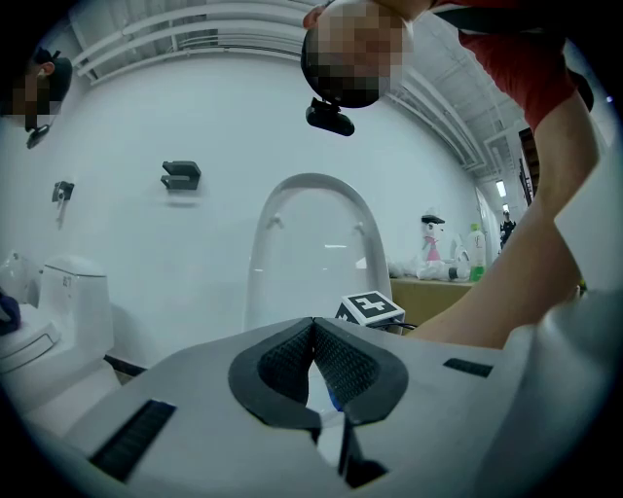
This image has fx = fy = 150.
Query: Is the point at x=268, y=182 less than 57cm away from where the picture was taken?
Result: No
